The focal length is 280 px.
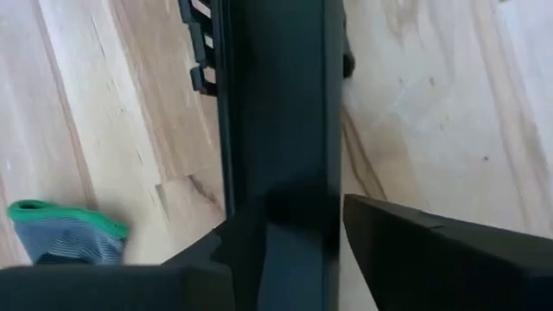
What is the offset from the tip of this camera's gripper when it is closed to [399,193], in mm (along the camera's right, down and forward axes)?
(44, -3, 15)

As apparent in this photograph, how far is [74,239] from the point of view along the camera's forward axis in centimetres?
16.2

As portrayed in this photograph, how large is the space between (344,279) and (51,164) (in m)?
0.192

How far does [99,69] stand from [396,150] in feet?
0.554

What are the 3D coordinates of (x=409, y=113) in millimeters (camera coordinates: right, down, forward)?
(57, -19, 120)

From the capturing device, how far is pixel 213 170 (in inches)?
5.82

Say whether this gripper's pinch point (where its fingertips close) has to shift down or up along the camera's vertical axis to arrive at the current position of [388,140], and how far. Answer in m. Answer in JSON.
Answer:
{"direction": "up", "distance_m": 0.026}

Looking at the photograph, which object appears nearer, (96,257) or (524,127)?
(524,127)

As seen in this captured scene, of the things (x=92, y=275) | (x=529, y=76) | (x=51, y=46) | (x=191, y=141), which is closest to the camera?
(x=92, y=275)

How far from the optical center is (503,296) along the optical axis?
0.040m

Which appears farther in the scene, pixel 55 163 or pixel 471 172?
pixel 55 163

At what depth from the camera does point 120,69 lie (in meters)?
0.159

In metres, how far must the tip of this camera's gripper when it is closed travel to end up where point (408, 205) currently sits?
0.050

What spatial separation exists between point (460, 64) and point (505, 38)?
0.017m

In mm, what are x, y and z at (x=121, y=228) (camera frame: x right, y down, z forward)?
(-90, 41, 160)

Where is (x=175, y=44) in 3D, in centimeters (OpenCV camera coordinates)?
(-5.4, -6.0, 14.8)

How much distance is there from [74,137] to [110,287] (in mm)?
174

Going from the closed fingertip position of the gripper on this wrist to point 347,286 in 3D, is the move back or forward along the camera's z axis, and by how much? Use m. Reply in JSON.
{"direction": "forward", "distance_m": 0.025}

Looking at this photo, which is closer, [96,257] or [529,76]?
[529,76]

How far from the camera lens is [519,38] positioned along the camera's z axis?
0.107 metres

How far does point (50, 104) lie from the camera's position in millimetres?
176

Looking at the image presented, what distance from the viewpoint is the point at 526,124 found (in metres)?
0.109

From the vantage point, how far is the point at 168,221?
0.159 metres

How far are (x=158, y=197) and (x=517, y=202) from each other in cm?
17.2

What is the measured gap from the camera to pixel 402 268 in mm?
66

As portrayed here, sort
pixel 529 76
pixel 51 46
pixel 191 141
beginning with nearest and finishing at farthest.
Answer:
pixel 529 76
pixel 191 141
pixel 51 46

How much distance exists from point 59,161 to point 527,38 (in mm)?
251
